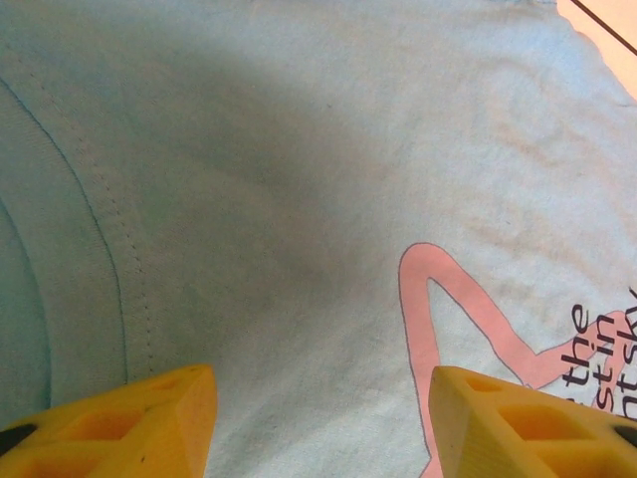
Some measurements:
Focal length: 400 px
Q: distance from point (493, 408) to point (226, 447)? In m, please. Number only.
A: 0.071
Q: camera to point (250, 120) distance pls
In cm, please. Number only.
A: 12.0
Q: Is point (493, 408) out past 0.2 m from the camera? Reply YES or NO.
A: NO
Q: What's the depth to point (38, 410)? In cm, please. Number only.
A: 8.9
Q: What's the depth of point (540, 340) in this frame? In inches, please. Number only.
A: 6.4
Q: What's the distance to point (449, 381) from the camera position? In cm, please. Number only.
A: 8.2
